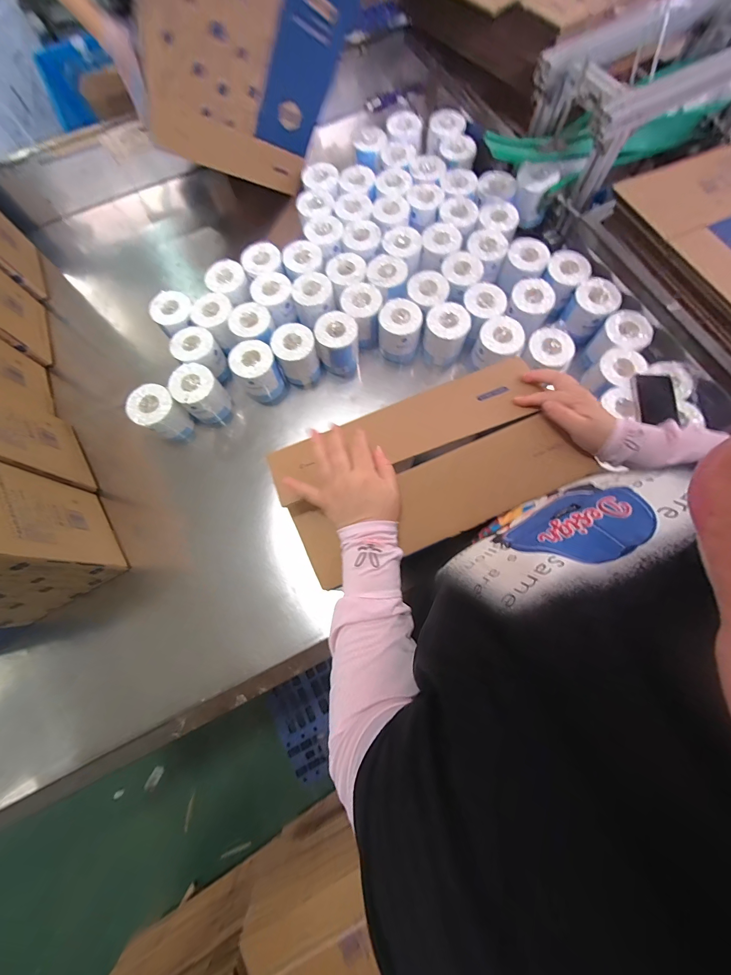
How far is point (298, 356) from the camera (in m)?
0.808
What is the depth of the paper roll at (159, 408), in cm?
82.3
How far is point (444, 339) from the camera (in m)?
0.812
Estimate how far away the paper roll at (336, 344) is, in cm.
85.9
